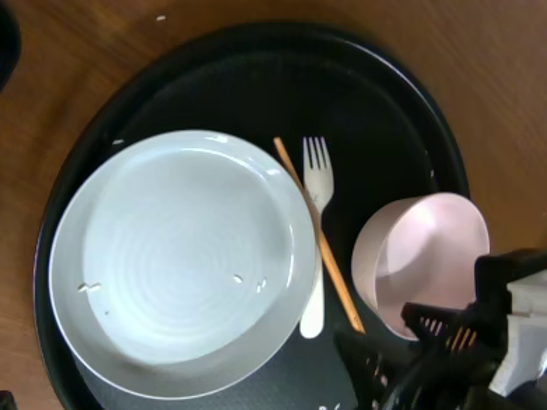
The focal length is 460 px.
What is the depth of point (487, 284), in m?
0.262
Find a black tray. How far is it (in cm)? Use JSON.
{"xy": [288, 81], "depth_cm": 32.5}
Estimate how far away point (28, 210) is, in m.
0.278
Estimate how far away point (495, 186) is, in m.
0.440
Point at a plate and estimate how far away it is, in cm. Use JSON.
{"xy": [182, 253], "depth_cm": 32.2}
